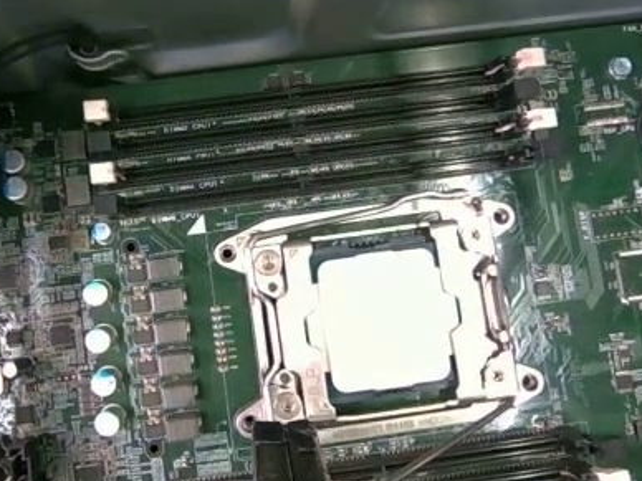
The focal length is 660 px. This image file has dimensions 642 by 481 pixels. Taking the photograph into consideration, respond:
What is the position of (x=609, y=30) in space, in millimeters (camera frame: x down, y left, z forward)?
(-76, -103, 243)

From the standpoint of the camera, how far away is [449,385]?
22.4 cm

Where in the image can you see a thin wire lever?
(469,430)

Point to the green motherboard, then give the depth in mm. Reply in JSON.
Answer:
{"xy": [209, 217], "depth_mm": 219}

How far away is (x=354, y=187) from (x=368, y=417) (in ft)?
0.245

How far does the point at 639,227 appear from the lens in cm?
24.0

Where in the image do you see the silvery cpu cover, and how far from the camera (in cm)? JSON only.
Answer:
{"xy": [488, 285], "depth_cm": 22.6}

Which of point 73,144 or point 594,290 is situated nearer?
point 73,144

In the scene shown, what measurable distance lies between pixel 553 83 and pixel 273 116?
100mm

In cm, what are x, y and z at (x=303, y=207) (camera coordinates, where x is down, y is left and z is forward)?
(-1.1, 0.6, 22.3)

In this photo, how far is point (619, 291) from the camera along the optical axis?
238 millimetres

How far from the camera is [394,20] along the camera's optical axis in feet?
0.688

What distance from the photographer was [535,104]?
21.9cm

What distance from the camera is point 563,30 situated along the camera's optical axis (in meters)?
0.241

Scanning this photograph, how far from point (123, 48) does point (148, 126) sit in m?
0.029

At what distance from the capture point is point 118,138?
0.212 meters

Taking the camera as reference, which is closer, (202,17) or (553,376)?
(202,17)

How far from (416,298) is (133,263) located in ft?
0.307

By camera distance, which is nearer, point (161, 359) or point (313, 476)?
point (313, 476)

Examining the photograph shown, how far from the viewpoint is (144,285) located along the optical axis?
8.44 inches
